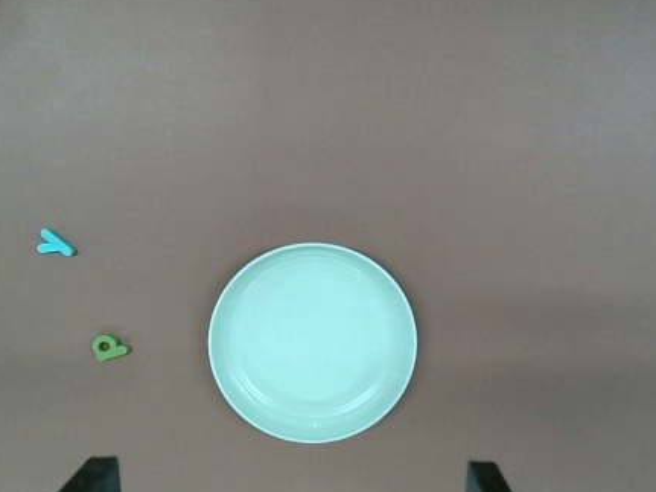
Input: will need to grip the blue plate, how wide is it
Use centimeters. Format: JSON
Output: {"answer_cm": 19.8}
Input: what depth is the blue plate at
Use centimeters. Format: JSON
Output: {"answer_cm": 58.0}
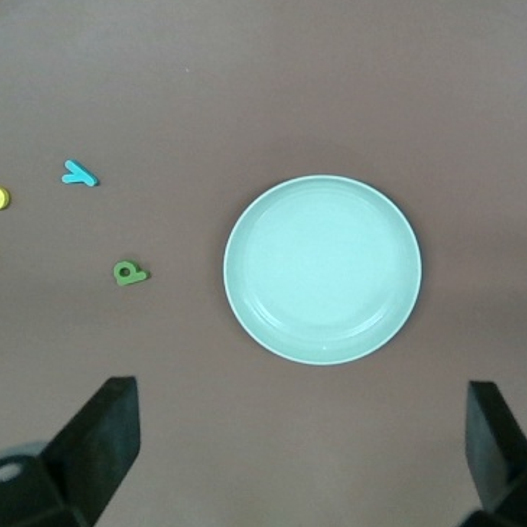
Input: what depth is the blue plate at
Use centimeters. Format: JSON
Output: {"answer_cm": 58.0}
